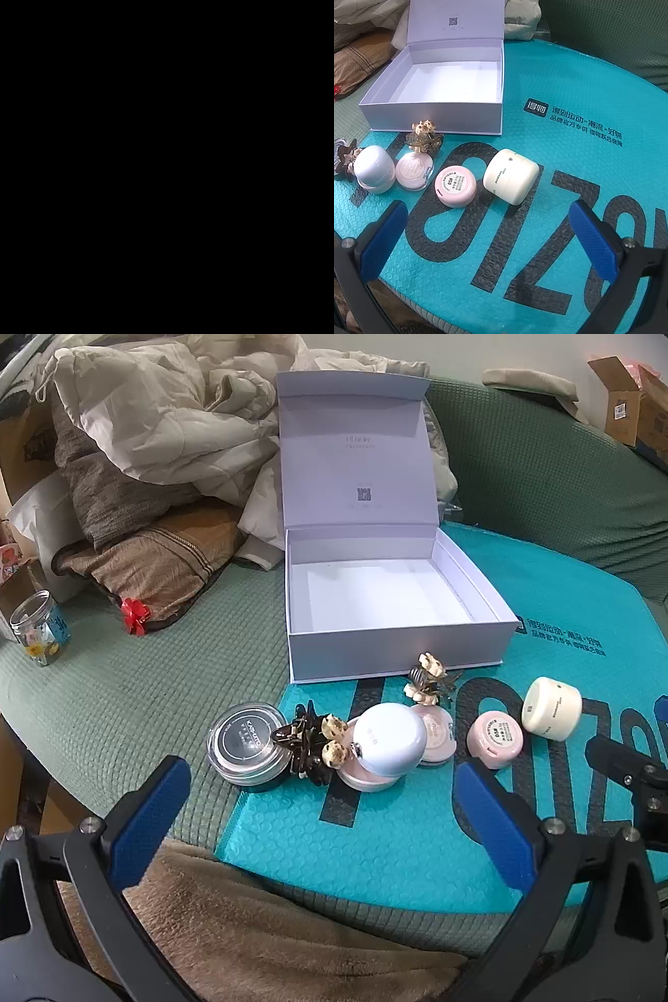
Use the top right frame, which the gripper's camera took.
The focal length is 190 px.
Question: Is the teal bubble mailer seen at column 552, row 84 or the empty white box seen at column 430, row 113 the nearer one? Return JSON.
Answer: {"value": "empty white box"}

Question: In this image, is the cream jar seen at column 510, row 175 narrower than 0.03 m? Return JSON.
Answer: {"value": false}

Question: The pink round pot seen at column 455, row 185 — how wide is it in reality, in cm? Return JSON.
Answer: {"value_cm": 4.8}

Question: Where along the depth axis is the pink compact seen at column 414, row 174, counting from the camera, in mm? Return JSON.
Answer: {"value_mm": 231}

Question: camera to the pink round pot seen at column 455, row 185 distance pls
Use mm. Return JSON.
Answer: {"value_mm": 214}

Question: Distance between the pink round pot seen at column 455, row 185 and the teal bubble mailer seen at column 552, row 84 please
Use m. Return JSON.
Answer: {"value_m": 0.278}

